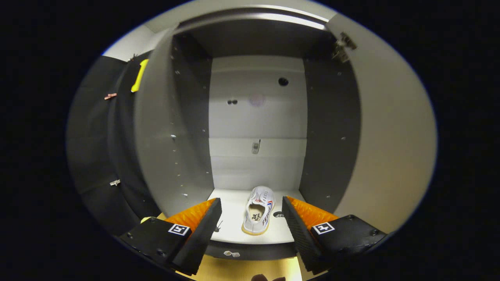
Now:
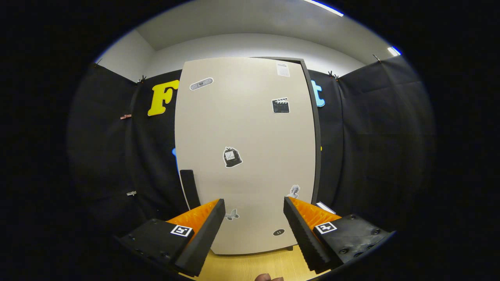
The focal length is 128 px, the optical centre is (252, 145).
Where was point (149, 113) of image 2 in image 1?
[132, 89]
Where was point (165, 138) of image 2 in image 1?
hidden
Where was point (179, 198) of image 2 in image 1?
hidden
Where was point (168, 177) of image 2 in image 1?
hidden
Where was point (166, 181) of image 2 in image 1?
hidden
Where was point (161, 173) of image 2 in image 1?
hidden
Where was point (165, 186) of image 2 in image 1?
hidden
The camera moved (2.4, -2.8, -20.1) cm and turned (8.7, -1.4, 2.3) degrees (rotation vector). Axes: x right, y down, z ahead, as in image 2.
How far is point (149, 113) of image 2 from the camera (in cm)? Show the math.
Same point in image 1: (132, 89)
Lens distortion: too large to triangulate
Estimated depth ≈ 77.1 cm
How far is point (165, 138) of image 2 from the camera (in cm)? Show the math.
Same point in image 1: hidden, so can't triangulate
Estimated depth ≈ 79.4 cm
